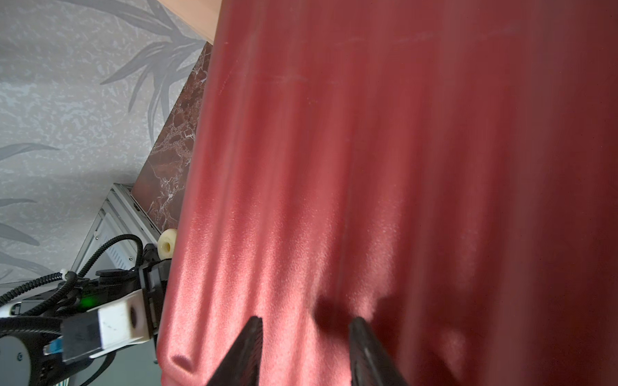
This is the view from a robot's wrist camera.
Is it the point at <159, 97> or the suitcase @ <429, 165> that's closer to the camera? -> The suitcase @ <429, 165>.
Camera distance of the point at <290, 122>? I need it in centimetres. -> 12.7 centimeters.
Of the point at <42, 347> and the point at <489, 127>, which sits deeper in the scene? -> The point at <42, 347>.
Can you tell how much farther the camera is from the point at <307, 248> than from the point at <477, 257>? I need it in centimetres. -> 2.4 centimeters.
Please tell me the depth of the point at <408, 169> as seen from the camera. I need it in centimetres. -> 9.5 centimeters.
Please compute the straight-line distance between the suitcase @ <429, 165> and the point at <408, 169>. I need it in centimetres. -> 0.8 centimeters.
